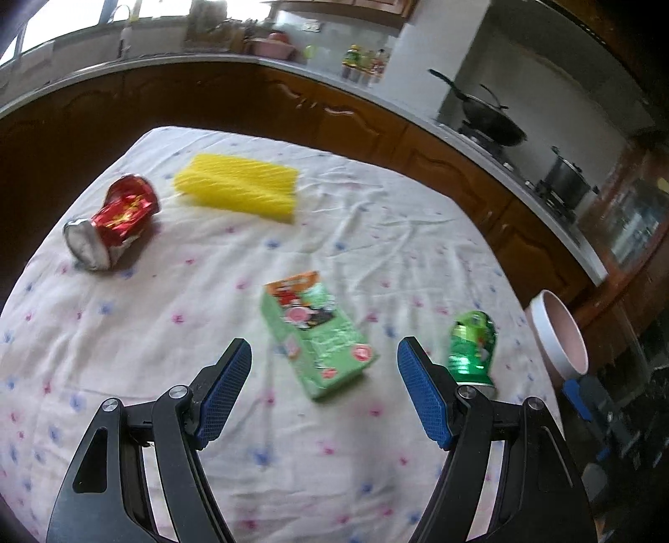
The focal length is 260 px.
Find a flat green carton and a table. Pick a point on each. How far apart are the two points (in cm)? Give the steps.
Flat green carton: pixel (320, 339), depth ≈ 16.9 cm
Table: pixel (396, 234), depth ≈ 34.2 cm
Difference in the image plane ≈ 14.3 cm
Depth difference = 34.2 - 16.9 = 17.3 cm
Straight-line distance = sqrt(difference in the image plane^2 + depth difference^2) = sqrt(14.3^2 + 17.3^2) = 22.4 cm
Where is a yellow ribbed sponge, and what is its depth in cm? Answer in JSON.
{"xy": [237, 193], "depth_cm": 26.1}
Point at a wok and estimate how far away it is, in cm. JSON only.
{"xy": [490, 122], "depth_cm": 74.1}
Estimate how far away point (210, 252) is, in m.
0.223
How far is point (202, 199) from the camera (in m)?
0.259
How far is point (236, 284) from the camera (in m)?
0.211
